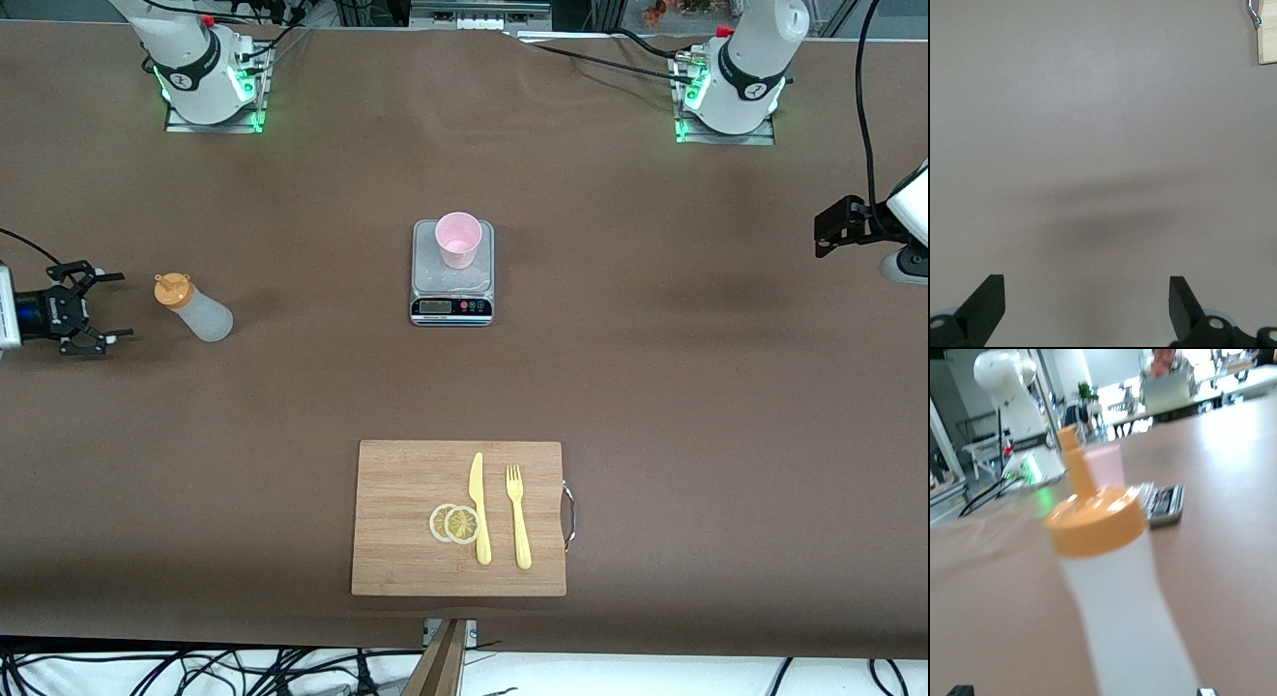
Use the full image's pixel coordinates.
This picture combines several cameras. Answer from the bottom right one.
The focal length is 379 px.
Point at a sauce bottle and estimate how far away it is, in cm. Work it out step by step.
Location: (1116, 626)
Endpoints: (1074, 599), (1156, 574)
Size in pixels = √((1156 − 1074)² + (599 − 574)²) = 86 px
Physical size ≈ 4.8 cm
Distance from the camera = focal length × physical size ÷ size in pixels = 379 × 4.8 ÷ 86 = 21.2 cm
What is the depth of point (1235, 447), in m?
0.933
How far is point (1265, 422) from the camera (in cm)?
112.4
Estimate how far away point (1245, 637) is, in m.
0.311
